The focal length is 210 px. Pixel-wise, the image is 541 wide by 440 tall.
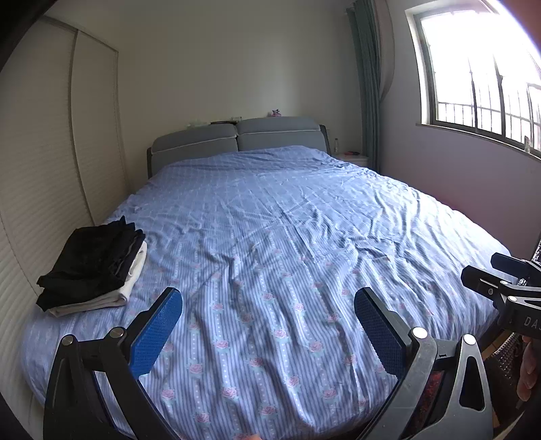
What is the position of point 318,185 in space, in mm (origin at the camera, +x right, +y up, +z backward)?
(242, 213, -967)

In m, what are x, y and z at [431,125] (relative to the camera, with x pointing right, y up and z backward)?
(1.455, 0.931, -1.247)

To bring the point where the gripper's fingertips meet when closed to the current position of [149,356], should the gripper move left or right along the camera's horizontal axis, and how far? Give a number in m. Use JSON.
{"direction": "left", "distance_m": 0.049}

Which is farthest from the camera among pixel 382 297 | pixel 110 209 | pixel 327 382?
pixel 110 209

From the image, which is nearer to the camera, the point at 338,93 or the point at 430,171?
the point at 430,171

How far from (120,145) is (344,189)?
7.904ft

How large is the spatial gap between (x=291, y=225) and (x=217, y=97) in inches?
79.61

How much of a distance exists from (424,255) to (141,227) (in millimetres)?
948

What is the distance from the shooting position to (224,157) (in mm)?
1642

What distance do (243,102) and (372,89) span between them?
4.774 ft

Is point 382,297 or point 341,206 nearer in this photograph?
point 382,297

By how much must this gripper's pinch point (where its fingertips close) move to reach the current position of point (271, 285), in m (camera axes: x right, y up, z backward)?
(0.007, -0.079, -0.292)

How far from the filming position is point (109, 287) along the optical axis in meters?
0.354

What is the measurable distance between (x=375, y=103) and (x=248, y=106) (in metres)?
1.436

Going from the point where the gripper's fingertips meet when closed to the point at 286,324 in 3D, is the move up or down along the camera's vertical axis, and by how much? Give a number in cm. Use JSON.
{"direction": "down", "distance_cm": 13.1}

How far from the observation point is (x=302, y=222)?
639 mm

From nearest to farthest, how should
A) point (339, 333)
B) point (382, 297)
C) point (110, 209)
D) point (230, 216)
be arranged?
point (339, 333) < point (382, 297) < point (230, 216) < point (110, 209)

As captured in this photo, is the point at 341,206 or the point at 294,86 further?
the point at 294,86

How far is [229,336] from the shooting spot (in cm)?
32.6

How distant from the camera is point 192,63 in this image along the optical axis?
165.3cm

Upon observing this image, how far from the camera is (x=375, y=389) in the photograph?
23.5cm

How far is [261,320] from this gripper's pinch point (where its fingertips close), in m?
0.250

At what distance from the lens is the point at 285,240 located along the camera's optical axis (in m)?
0.559

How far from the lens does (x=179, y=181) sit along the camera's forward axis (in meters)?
1.356

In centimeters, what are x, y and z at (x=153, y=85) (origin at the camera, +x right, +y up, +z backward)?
(-130.7, 163.6, -166.3)

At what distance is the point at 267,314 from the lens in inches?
14.06

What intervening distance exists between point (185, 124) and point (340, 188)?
6.227ft
